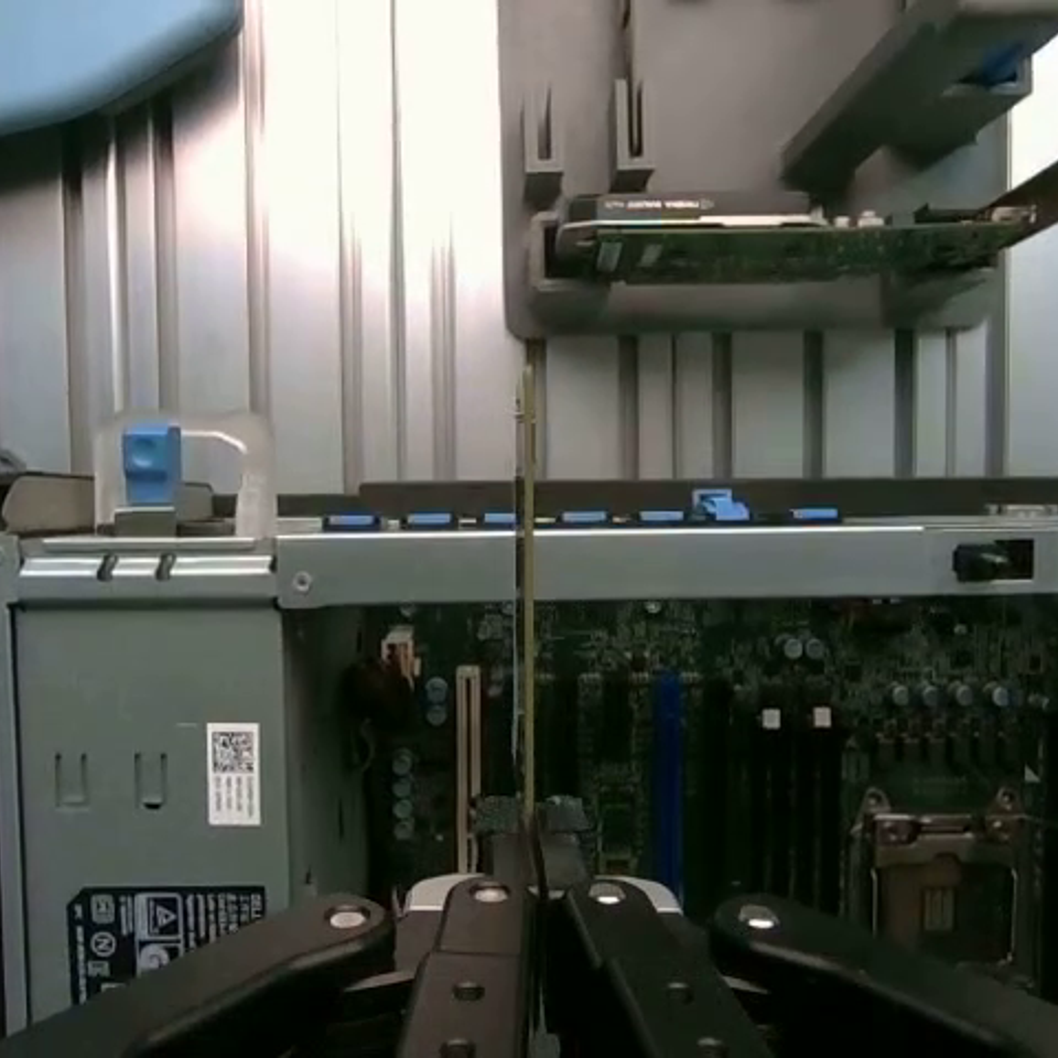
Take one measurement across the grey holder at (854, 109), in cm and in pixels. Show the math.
True size ≈ 21.3 cm
Edge pixels: (503, 169), (1003, 169)
Apparent size = 1003 - 503 = 500 px
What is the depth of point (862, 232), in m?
0.289
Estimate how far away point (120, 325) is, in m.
0.371
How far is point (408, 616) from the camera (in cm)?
35.7
